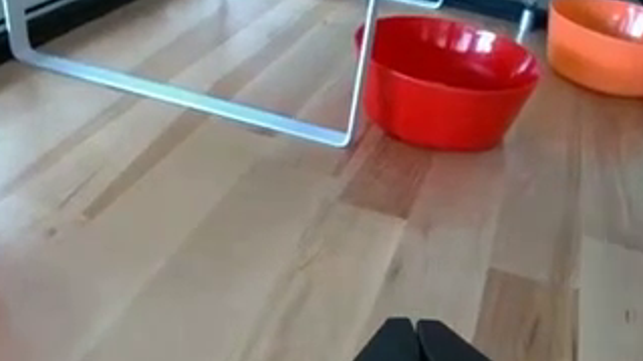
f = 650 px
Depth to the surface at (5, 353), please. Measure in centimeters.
~22.6cm
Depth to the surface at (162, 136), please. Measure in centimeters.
~36.4cm
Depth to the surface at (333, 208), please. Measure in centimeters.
~32.2cm
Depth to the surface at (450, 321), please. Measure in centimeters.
~26.4cm
